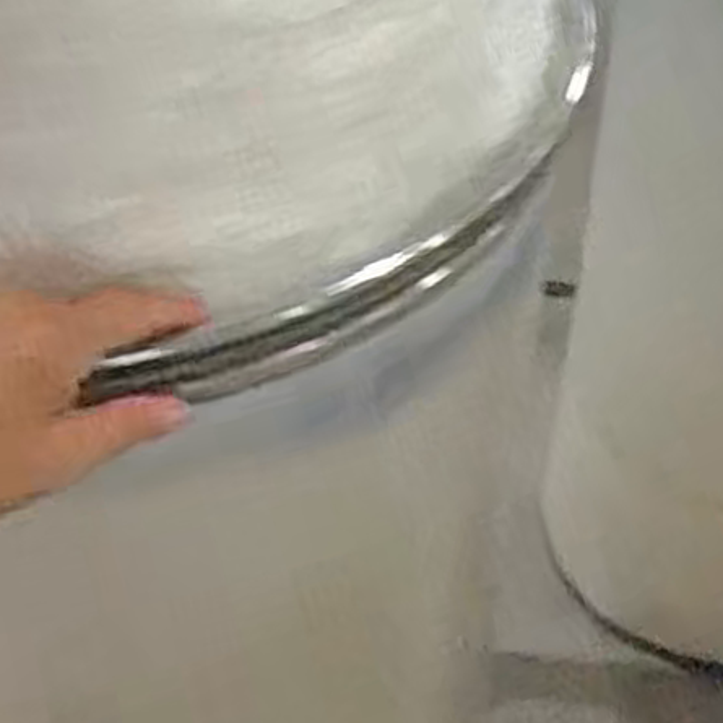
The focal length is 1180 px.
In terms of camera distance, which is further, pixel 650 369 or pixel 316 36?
pixel 650 369

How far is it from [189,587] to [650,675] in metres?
0.607

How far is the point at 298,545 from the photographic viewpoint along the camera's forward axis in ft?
4.598

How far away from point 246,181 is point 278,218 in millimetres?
23

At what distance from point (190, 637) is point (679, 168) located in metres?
0.778

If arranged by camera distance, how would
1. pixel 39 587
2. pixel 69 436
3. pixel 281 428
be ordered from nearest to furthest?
pixel 69 436, pixel 281 428, pixel 39 587

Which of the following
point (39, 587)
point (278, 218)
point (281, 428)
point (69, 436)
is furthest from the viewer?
point (39, 587)

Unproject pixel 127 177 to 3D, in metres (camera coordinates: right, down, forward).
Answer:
(-0.086, -0.068, 0.452)

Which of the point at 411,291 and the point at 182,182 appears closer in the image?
the point at 182,182

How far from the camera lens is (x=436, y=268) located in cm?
52.7

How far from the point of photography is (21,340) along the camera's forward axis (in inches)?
17.02

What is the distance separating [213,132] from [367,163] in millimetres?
68

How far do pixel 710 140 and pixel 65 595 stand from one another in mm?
896

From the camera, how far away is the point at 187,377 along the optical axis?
0.483 metres

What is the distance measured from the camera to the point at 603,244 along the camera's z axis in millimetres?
1420

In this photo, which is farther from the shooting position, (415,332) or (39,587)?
(39,587)

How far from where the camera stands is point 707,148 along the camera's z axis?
50.13 inches

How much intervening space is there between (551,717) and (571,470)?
0.317 metres

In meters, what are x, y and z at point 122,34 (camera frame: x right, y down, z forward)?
(-0.080, -0.110, 0.411)

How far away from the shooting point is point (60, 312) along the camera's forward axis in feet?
1.473

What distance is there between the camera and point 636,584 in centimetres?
152.0

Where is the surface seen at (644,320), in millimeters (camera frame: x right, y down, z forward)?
(352, -51, 1442)

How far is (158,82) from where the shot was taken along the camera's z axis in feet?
1.406
